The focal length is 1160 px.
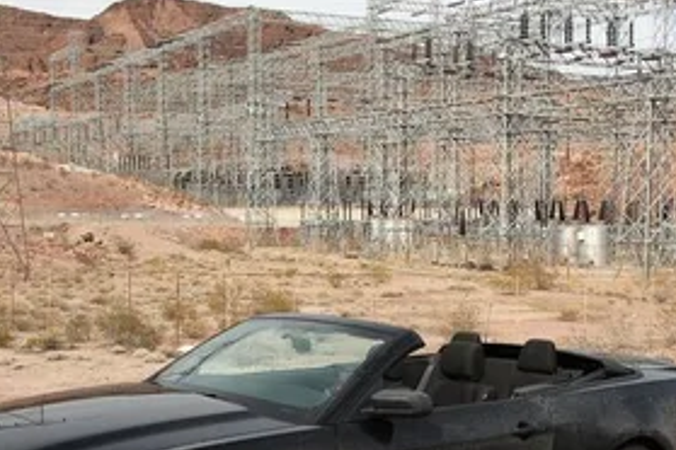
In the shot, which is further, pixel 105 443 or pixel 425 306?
pixel 425 306

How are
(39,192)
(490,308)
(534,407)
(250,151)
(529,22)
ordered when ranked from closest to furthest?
(534,407)
(490,308)
(529,22)
(250,151)
(39,192)

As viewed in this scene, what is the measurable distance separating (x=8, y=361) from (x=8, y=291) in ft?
37.6

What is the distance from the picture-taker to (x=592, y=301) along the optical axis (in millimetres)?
26414

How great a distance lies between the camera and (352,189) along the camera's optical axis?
61782mm

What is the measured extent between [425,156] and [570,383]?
231 ft

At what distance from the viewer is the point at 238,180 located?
232 ft

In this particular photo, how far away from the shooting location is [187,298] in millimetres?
24437

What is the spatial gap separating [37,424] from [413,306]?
19380 mm

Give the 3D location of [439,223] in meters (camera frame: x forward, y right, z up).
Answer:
(44.64, 3.90, 0.03)

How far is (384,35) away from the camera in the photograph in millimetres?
47762

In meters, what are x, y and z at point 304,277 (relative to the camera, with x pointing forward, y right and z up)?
(31.51, -0.92, -1.42)

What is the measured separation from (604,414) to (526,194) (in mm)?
48636

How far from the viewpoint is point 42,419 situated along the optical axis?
5.03 meters

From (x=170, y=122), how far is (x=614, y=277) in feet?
147

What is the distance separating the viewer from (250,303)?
21.7 m

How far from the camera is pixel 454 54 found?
47.5 meters

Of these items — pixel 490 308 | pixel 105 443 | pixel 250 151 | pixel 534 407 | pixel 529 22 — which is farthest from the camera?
pixel 250 151

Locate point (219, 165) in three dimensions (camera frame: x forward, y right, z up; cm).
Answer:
(7592, -772, 383)

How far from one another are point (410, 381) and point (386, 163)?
1682 inches

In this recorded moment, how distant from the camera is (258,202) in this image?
181ft

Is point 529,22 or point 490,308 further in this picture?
point 529,22

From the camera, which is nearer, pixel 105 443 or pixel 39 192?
pixel 105 443
